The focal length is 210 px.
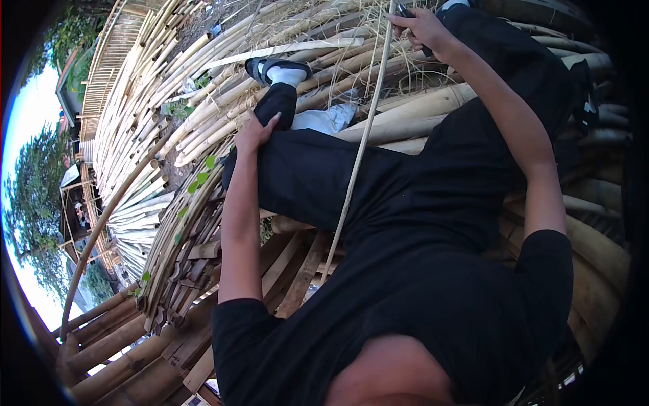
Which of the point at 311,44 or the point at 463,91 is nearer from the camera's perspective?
the point at 463,91

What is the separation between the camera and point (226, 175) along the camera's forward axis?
45.4cm

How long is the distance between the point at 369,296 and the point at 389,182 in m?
0.236

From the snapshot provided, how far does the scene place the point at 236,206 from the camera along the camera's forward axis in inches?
13.89

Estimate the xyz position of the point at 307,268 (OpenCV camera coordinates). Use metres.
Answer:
(-0.036, 0.213, 0.573)

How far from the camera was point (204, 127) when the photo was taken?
1.008 m

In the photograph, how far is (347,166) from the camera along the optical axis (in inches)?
16.67

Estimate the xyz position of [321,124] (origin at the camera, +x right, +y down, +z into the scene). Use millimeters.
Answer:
(2, -231, 664)

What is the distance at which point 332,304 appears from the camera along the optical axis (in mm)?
196

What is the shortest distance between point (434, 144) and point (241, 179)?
0.376 m

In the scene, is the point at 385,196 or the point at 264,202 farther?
the point at 264,202

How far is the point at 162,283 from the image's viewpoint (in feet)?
1.162

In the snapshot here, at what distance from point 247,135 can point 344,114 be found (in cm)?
34.7

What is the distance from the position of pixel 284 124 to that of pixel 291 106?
79 mm

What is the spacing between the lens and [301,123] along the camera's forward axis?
68.5cm

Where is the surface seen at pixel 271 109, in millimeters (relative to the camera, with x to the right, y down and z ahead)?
(-138, -237, 534)

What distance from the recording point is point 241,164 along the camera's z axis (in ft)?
1.346

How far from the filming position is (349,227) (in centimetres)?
43.3

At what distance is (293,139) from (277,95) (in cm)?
20.7

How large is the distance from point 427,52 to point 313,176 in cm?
33.7

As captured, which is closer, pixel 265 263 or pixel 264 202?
pixel 264 202
